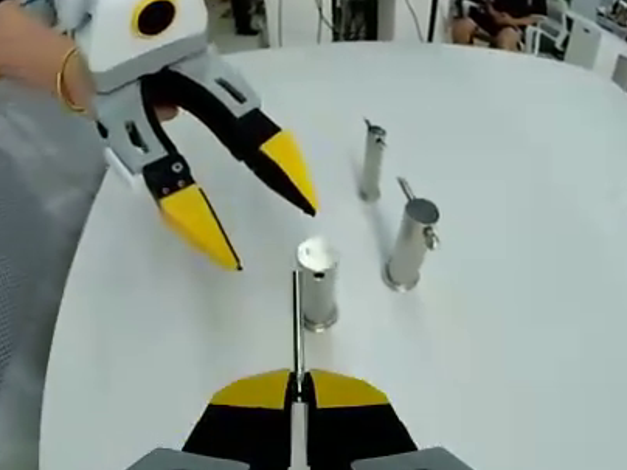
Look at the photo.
Find the depth of pixel 512,6. [millimeters] Answer in JSON. Answer: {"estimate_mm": 1540}
Find the depth of pixel 460,199. [millimeters] Answer in JSON. Answer: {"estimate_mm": 262}
Find the depth of pixel 325,93. [millimeters] Answer in JSON. Answer: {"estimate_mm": 383}
Find the depth of pixel 304,307. [millimeters] Answer in JSON. Answer: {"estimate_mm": 178}
Find the depth of pixel 191,197. [millimeters] Answer in JSON. Answer: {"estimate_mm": 149}
